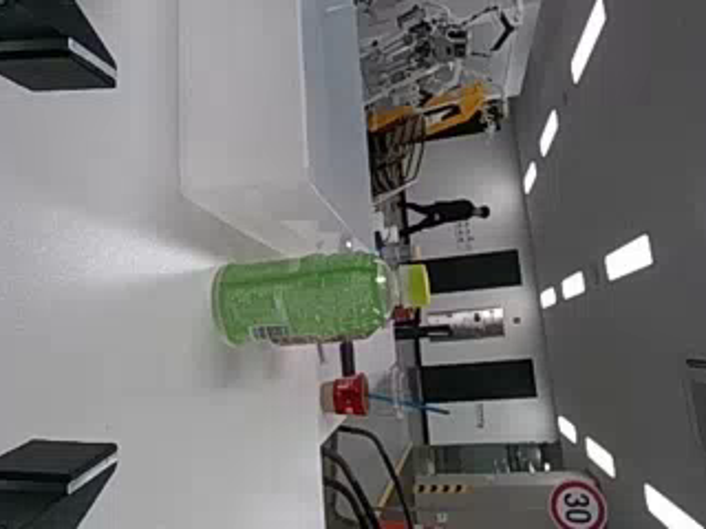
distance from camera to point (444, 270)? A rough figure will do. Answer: ~6.9 metres.
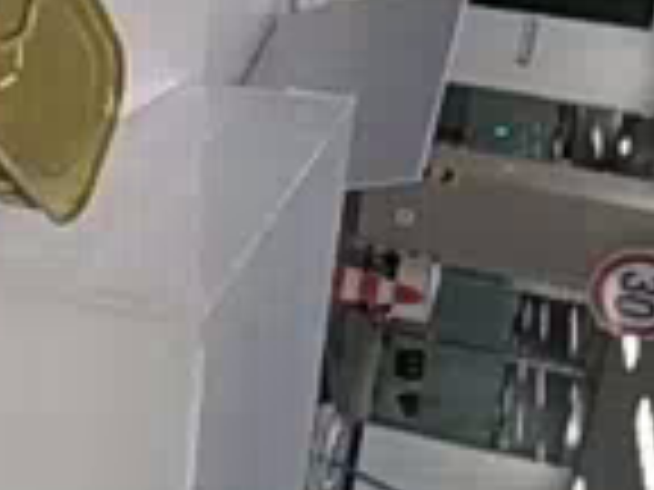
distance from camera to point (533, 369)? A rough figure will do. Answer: ~11.7 metres.
